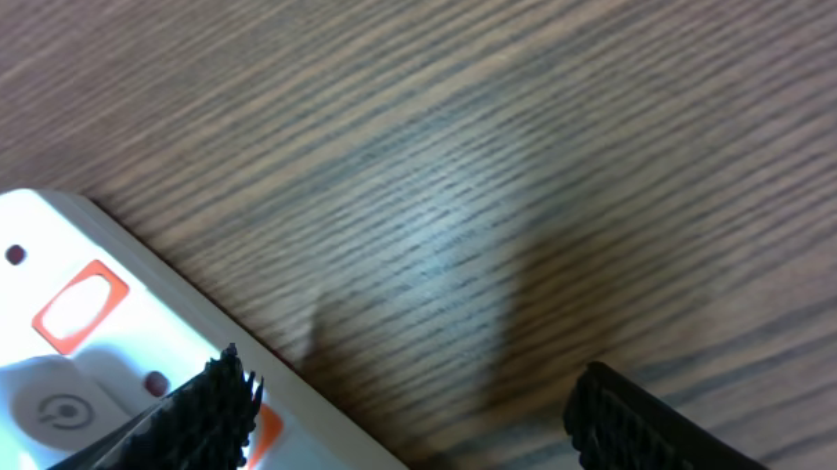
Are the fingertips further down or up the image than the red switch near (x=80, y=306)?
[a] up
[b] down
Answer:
[b]
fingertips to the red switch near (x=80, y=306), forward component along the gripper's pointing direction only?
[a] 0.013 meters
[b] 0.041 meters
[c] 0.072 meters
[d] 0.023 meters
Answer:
[d]
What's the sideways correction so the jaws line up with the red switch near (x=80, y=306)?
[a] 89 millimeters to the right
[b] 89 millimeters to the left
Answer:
[b]
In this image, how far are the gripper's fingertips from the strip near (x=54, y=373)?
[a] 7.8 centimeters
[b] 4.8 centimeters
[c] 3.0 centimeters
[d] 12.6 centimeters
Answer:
[a]
